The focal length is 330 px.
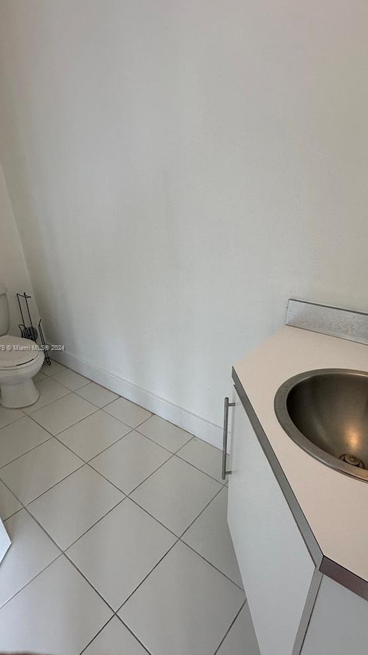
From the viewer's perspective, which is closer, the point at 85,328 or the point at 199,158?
the point at 199,158

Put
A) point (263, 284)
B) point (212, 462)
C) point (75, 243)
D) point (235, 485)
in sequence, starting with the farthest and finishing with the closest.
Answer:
point (75, 243)
point (212, 462)
point (263, 284)
point (235, 485)

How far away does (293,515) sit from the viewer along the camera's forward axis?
0.58 metres

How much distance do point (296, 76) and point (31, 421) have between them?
2.21 meters

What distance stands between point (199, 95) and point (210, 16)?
8.3 inches

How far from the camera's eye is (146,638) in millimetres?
1026

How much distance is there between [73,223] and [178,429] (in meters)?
1.43

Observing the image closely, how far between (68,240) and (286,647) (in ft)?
7.23

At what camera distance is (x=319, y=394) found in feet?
3.04

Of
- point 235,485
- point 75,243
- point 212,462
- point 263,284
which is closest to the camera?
point 235,485

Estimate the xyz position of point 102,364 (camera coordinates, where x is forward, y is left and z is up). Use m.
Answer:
(2.43, 0.60, -0.28)

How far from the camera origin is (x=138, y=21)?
1.33 metres

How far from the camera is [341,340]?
1.11 meters

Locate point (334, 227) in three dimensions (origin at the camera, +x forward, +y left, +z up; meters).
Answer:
(1.07, -0.49, 0.32)

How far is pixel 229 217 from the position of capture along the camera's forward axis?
4.35 ft

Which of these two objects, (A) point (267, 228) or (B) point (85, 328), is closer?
(A) point (267, 228)

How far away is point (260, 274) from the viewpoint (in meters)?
1.31

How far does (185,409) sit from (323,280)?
3.68ft

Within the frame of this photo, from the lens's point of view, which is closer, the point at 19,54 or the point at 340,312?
the point at 340,312

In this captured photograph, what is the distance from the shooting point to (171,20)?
1.24 meters

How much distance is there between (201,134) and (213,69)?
0.63ft

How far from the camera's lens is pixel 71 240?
216cm

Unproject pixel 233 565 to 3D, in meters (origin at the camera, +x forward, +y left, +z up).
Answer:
(1.23, -0.20, -0.95)
